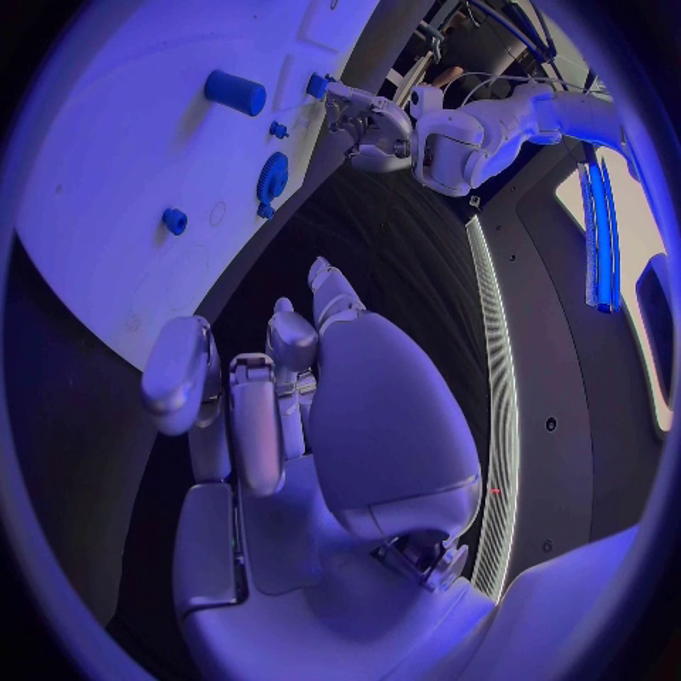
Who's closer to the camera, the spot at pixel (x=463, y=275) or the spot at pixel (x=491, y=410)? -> spot at pixel (x=491, y=410)
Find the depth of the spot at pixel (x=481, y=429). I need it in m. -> 1.14
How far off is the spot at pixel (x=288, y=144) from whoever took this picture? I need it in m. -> 0.21
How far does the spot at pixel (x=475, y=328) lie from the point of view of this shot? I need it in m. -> 1.49
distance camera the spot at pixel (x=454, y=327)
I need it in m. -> 1.21
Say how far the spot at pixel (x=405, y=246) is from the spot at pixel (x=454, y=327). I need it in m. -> 0.59
